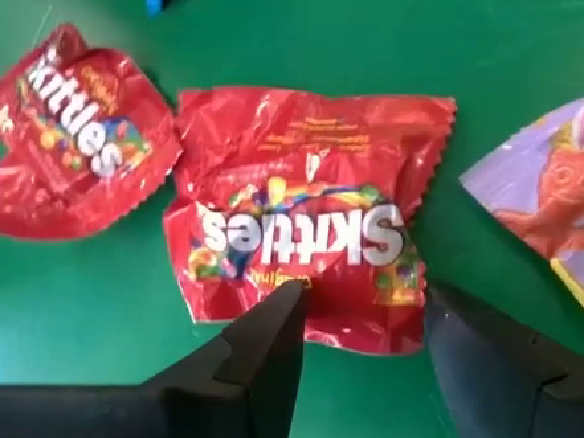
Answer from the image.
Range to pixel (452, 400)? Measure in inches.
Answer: approx. 3.4in
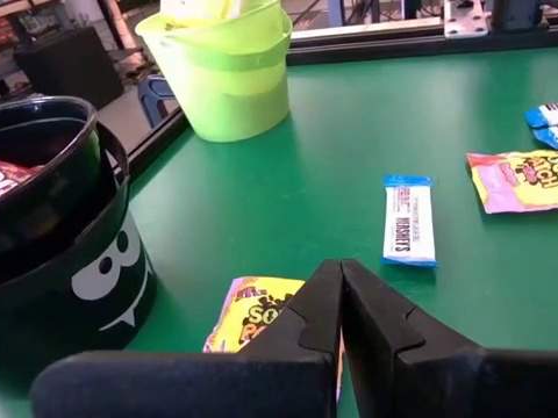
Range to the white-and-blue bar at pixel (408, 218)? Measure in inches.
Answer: approx. 9.4in
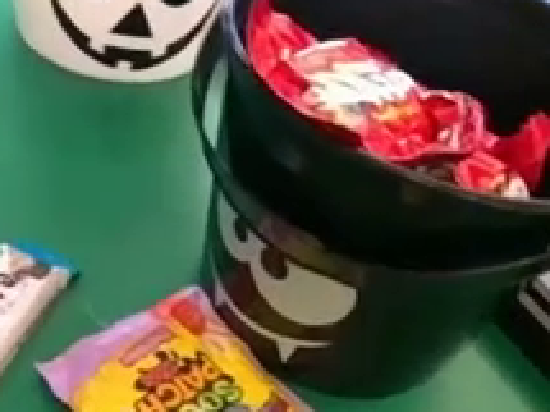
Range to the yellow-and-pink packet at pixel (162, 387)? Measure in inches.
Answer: approx. 11.5in
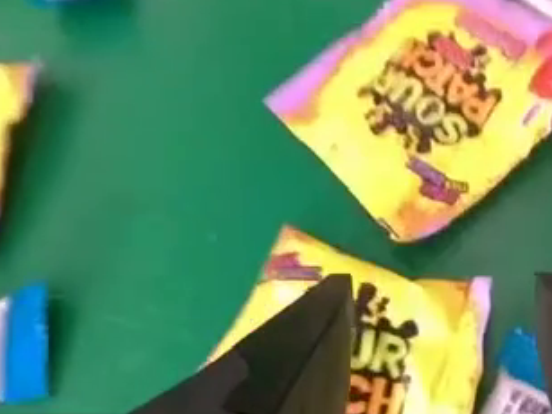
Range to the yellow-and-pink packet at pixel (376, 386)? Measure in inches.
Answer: approx. 5.6in
